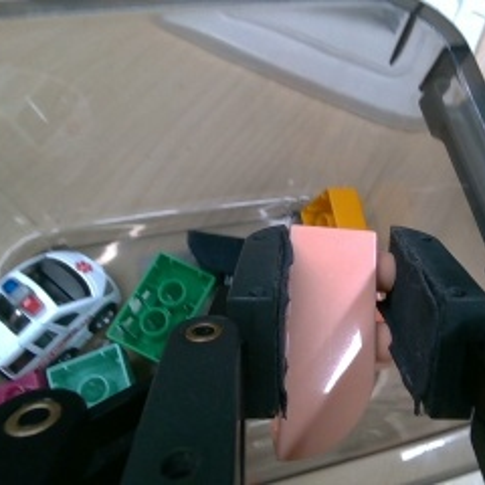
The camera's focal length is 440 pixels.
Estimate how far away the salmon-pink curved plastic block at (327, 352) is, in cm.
10.1
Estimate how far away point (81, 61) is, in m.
0.164
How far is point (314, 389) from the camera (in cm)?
9.6
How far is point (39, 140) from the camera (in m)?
0.218
